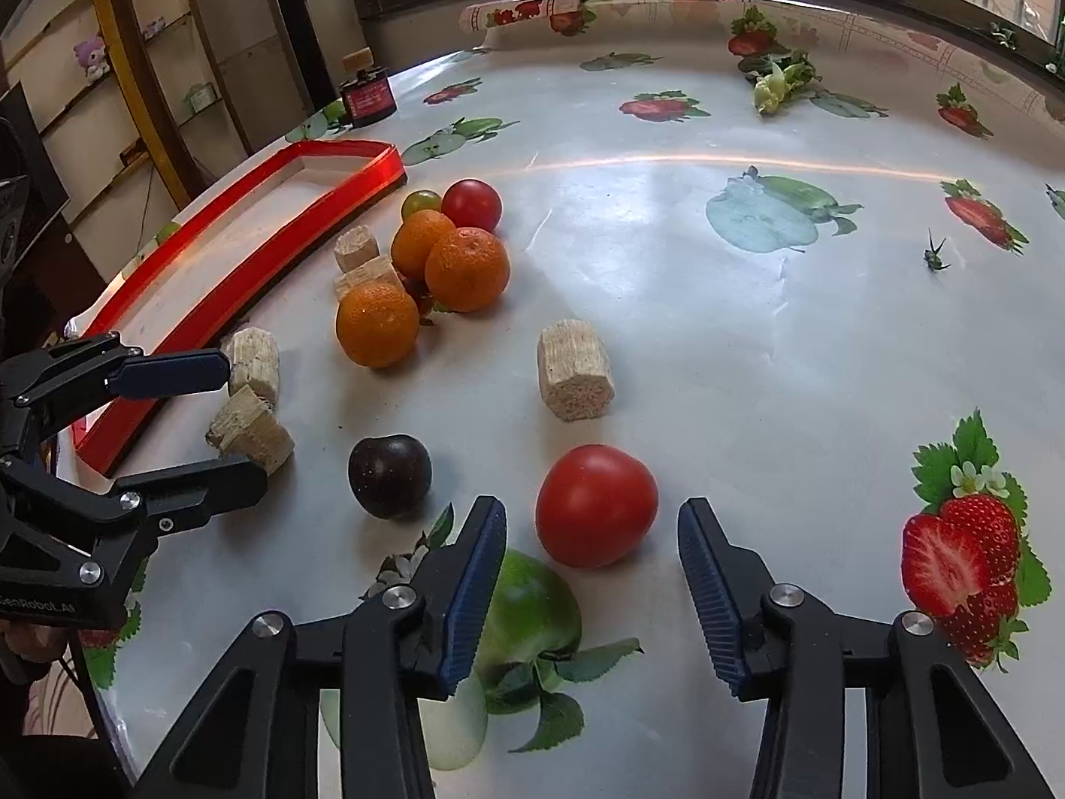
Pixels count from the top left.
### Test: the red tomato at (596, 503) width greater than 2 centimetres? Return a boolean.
True

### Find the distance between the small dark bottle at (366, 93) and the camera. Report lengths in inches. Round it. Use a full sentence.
In this image, the depth of the small dark bottle at (366, 93) is roughly 15 inches.

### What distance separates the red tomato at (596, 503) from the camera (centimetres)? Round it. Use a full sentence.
The camera sees the red tomato at (596, 503) at a depth of 11 centimetres.

